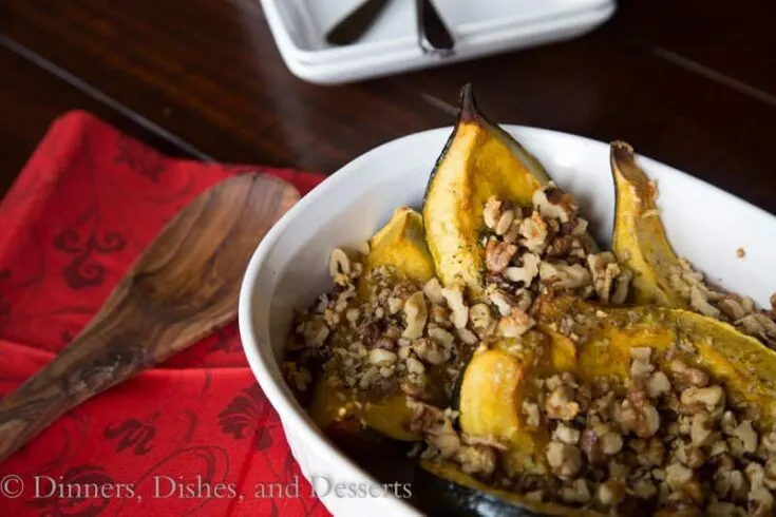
**What is the direct line distance between the chopped walnut at pixel x=564, y=275 and the roasted acorn squash wedge at pixel x=389, y=407? Use a full sentence.**
The actual distance between the chopped walnut at pixel x=564, y=275 and the roasted acorn squash wedge at pixel x=389, y=407 is close to 8.6 centimeters.

**Tell me which of the spot at pixel x=215, y=418 and the roasted acorn squash wedge at pixel x=389, y=407 is more distant from the lens. Use a full sentence.**
Out of the spot at pixel x=215, y=418 and the roasted acorn squash wedge at pixel x=389, y=407, the one further from the camera is the spot at pixel x=215, y=418.

**In this picture, how far from the camera is the chopped walnut at pixel x=564, y=275? Use a full sentence.**
From where the picture was taken, the chopped walnut at pixel x=564, y=275 is about 57.4 centimeters away.

